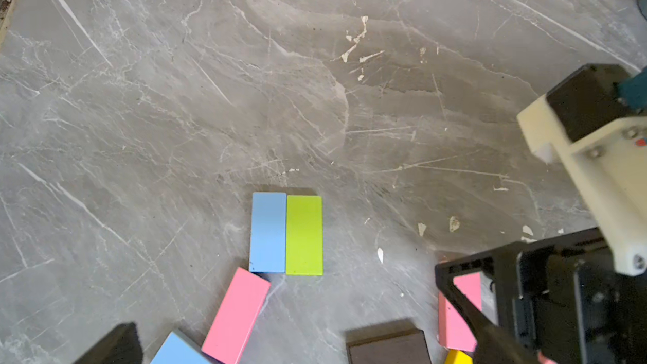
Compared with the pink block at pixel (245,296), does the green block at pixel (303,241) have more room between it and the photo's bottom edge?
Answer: yes
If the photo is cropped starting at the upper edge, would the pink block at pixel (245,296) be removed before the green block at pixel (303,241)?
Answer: no
